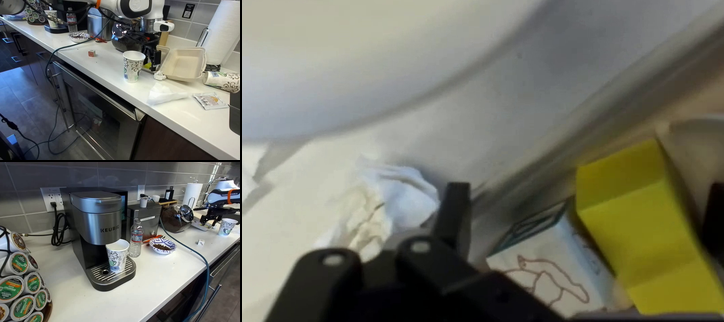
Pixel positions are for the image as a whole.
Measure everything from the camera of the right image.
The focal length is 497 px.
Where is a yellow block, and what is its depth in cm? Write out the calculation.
Pixel: (643, 225)
Edge pixels: (605, 260), (691, 222)
Span in pixels = sqrt((691 - 605)^2 + (260 - 222)^2) = 94 px
Real span: about 2.8 cm
Depth = focal length * real span / span in pixels = 497 * 2.8 / 94 = 14.8 cm
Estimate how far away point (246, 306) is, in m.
0.232
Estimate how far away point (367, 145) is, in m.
0.184
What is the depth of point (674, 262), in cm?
15.5
